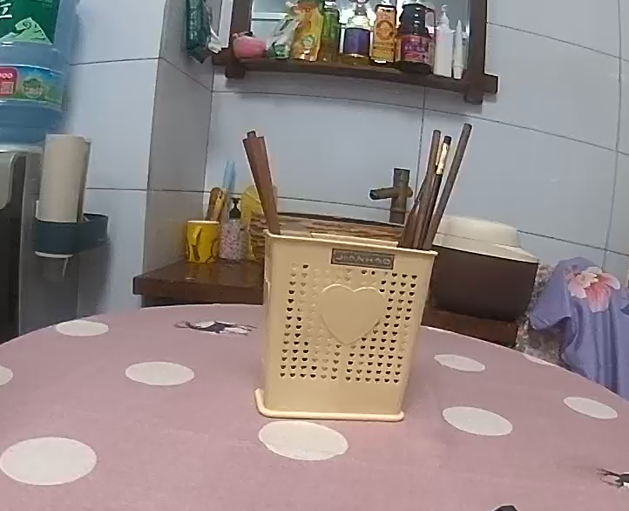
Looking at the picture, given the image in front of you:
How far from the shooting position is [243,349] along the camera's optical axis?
634mm

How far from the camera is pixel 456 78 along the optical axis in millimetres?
1353

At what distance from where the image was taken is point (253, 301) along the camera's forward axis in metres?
1.056

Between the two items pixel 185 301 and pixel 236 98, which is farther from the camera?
pixel 236 98

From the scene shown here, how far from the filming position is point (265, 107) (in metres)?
1.479

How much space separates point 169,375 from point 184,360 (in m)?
0.054

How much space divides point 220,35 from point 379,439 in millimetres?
1347

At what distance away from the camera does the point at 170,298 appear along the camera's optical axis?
1.114 meters

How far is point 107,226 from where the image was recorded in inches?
44.68

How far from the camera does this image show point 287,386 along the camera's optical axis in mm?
443

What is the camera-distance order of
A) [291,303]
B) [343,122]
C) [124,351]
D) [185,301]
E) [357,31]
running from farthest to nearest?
[343,122] > [357,31] > [185,301] > [124,351] > [291,303]

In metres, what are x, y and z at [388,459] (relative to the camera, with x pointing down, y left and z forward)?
(0.153, -0.059, 0.384)

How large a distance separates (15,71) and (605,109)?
1515mm

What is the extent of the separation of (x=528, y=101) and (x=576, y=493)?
130.1 cm

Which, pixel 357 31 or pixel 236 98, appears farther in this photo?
pixel 236 98

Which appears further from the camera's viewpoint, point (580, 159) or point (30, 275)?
point (580, 159)

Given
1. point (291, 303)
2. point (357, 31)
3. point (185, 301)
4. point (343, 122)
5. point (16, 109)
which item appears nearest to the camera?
point (291, 303)

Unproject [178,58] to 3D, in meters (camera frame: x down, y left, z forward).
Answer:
(-0.481, 0.309, 1.192)

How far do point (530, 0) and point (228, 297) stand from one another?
4.044ft

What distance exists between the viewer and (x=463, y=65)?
1.380 metres

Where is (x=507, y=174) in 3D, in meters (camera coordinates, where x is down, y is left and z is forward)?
(-0.244, -0.544, 1.441)

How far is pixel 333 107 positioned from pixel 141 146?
0.577 m

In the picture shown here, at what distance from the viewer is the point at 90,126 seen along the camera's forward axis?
3.662ft
